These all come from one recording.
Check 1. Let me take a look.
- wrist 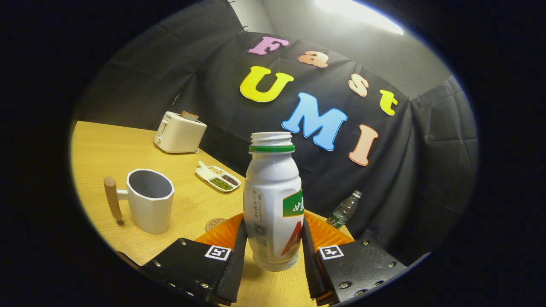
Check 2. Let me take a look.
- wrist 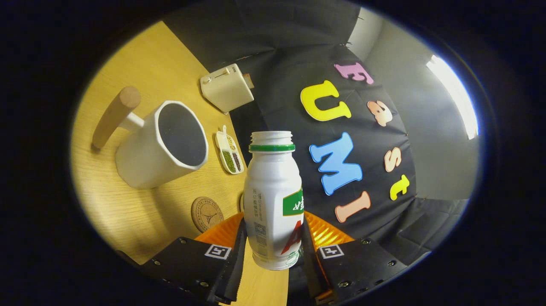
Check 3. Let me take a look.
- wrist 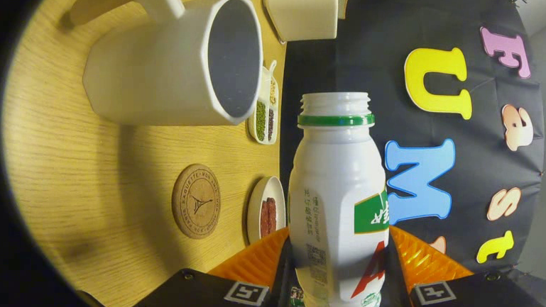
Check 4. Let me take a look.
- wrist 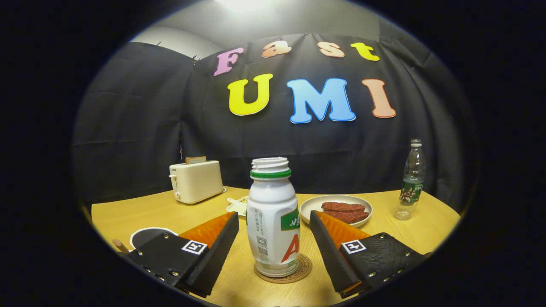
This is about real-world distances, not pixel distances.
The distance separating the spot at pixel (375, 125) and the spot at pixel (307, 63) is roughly 54.4 centimeters.
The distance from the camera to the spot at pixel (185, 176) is 41.6 centimeters.
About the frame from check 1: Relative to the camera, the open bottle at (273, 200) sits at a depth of 9.4 centimeters.
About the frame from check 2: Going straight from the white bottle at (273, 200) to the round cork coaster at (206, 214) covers 20.4 centimeters.
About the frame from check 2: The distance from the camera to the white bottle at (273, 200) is 9.5 centimeters.
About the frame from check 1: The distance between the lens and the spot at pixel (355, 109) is 71.0 centimeters.
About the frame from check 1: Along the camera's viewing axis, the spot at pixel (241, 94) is 73.0 centimeters out.
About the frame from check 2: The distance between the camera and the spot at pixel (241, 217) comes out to 12.4 centimeters.
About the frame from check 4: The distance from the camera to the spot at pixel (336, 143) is 61.6 centimeters.
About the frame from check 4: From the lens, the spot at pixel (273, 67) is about 66.3 centimeters away.
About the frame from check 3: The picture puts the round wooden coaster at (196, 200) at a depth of 24.9 centimeters.
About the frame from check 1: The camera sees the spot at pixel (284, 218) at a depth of 9.8 centimeters.
